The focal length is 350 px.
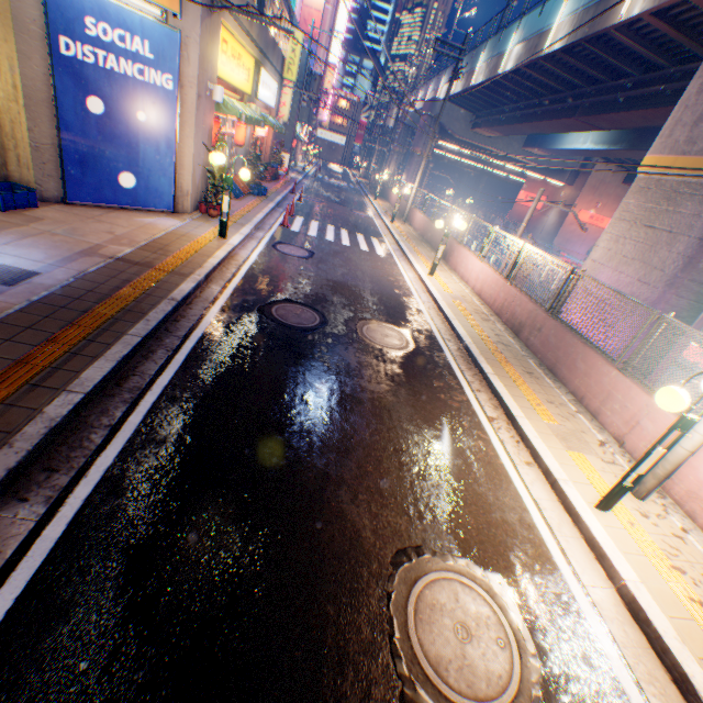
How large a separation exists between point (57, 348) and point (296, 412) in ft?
10.3

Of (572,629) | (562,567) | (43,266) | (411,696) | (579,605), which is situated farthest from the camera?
(43,266)

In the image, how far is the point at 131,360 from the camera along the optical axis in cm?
495

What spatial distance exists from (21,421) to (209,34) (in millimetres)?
11332

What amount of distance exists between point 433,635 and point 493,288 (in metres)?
10.5

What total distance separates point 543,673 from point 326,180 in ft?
135

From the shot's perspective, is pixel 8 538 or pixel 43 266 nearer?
pixel 8 538

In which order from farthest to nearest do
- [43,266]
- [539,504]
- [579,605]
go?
[43,266]
[539,504]
[579,605]

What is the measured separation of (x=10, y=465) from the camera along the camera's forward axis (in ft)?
10.2

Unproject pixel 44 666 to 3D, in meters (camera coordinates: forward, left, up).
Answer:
(2.29, 2.00, -2.05)

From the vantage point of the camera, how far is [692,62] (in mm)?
12820

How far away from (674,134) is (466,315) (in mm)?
6248

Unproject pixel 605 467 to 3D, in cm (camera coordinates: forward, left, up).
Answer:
(566, -410, -187)

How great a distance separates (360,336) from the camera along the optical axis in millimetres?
7727

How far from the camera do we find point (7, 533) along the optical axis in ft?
9.29

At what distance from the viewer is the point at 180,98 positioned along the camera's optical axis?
9.58m

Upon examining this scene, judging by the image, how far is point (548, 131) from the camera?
2325 cm

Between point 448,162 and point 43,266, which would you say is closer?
point 43,266

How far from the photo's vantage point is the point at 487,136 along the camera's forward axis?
33281 mm

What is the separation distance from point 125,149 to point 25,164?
2.15m

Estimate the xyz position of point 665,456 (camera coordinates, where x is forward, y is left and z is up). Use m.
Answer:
(4.91, -4.38, -1.47)

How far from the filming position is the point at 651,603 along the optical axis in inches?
147

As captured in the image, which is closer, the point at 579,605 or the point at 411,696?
the point at 411,696
